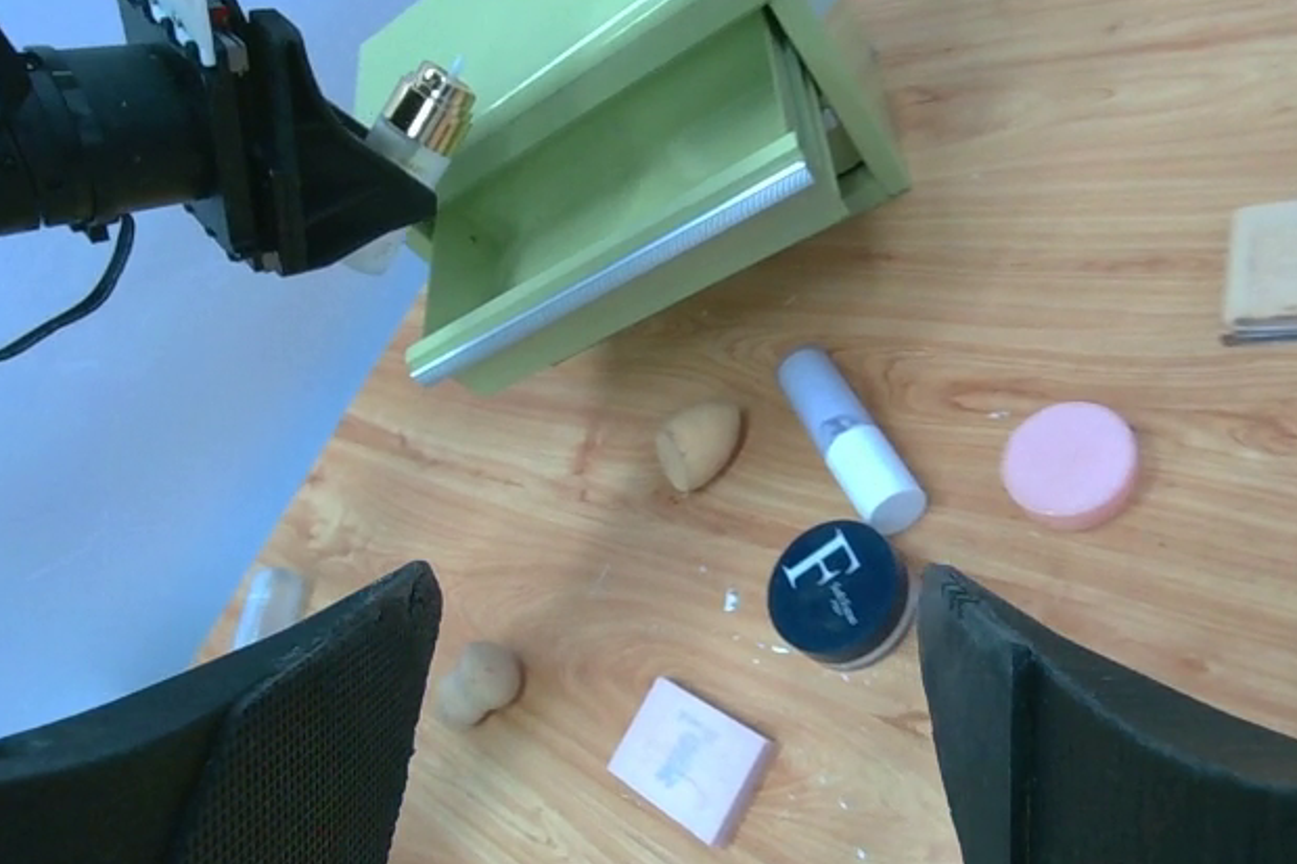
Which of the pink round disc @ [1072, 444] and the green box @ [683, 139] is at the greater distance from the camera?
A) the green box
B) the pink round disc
A
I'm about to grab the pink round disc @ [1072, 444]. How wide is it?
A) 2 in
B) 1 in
A
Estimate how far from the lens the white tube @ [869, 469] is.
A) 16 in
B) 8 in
A
